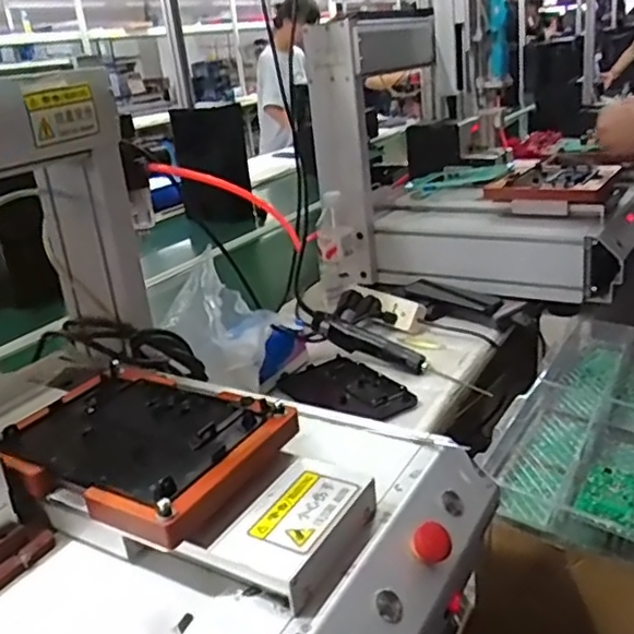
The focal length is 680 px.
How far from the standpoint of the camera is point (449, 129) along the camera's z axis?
134.7cm

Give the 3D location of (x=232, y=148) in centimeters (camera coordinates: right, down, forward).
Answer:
(-24.2, -48.4, 194.0)

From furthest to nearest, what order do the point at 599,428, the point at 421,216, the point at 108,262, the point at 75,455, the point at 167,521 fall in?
the point at 421,216
the point at 599,428
the point at 108,262
the point at 75,455
the point at 167,521

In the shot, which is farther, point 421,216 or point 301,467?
point 421,216

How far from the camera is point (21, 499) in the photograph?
53.4 centimetres

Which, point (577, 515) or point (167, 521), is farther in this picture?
point (577, 515)

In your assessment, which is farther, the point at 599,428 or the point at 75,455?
the point at 599,428

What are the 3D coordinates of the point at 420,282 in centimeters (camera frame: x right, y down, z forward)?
(19.1, -6.5, 124.4)

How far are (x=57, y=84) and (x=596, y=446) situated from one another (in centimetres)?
70.5

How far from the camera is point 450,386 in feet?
3.188

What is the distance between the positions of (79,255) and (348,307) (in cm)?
51.8

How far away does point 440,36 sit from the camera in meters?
1.288

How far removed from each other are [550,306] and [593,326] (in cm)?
10.0

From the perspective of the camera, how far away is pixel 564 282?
3.586 feet

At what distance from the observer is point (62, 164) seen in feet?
2.454

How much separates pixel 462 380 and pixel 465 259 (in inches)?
11.04

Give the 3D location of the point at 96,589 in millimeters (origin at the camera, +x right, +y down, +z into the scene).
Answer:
(-157, 194, 491)

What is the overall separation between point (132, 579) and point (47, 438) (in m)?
0.143

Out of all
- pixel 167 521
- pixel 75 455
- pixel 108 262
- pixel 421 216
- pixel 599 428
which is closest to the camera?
pixel 167 521

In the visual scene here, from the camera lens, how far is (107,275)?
2.566ft

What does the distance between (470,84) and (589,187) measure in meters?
0.356

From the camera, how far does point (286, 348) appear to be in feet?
3.348

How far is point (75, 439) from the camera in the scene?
0.551 metres
